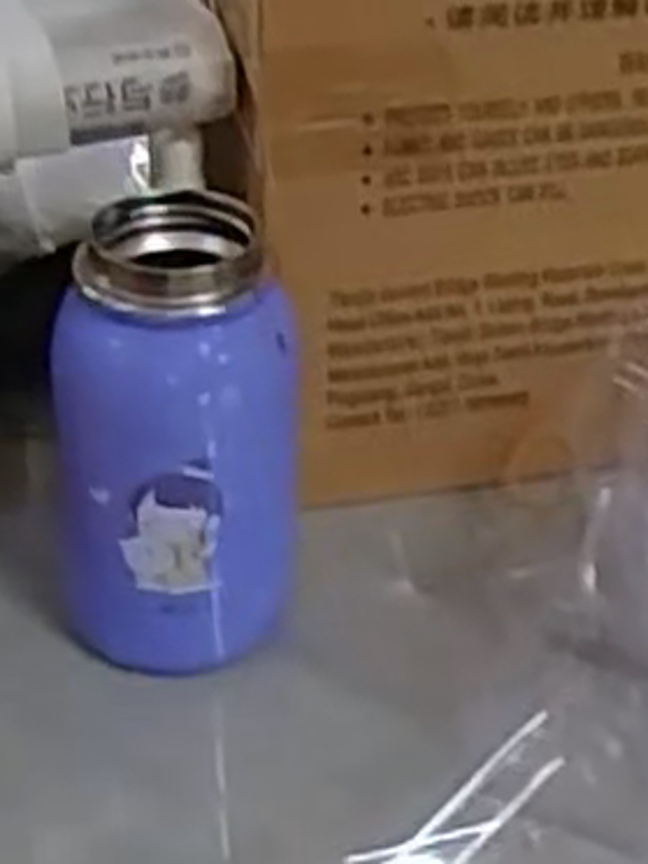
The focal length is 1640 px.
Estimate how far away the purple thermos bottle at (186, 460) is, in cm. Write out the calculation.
Edge pixels: (173, 192), (170, 674)
Actual size ~ 14.8 cm
Size in pixels = sqrt((173 - 170)**2 + (674 - 192)**2) = 482 px
Depth = focal length * actual size / size in pixels = 1640 * 14.8 / 482 = 50.4 cm
